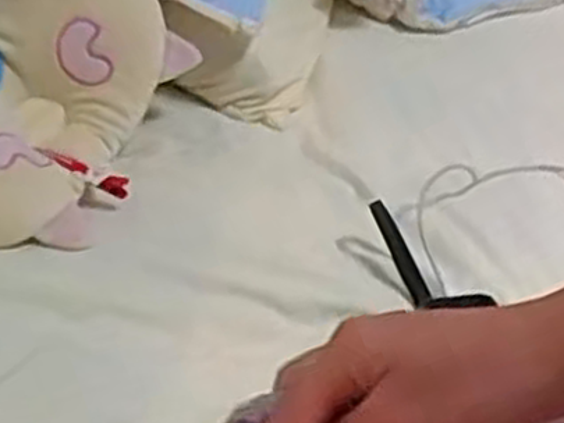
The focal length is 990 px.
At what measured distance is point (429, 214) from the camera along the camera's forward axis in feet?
2.485

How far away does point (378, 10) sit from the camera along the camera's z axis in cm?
96.4

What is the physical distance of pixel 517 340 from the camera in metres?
0.330

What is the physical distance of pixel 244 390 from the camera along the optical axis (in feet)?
1.976

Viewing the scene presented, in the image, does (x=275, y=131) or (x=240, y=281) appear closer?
(x=240, y=281)

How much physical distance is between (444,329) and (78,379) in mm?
290

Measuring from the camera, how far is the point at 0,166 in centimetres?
65.3

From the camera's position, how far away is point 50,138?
0.708 m

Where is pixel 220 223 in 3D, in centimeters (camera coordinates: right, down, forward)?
(-4.3, 0.8, 70.1)

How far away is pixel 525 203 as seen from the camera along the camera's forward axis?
0.776 m

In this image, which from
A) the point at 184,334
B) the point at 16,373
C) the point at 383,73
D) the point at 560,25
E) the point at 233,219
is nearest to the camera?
the point at 16,373

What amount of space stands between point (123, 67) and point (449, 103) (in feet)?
1.048

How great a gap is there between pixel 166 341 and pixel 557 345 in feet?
1.090

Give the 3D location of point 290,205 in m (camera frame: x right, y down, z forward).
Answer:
(0.006, -0.005, 0.730)

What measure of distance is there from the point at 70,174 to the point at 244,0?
0.202 meters

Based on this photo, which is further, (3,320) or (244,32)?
(244,32)

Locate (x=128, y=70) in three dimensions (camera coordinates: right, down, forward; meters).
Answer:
(-0.113, -0.105, 0.727)

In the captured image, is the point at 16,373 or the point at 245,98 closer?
the point at 16,373

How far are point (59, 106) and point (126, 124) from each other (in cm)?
5.1

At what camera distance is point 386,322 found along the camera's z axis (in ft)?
1.193

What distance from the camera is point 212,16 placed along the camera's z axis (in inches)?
29.55

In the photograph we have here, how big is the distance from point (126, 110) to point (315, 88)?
0.607 feet

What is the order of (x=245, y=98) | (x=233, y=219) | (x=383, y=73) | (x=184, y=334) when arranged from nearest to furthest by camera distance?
(x=184, y=334), (x=233, y=219), (x=245, y=98), (x=383, y=73)
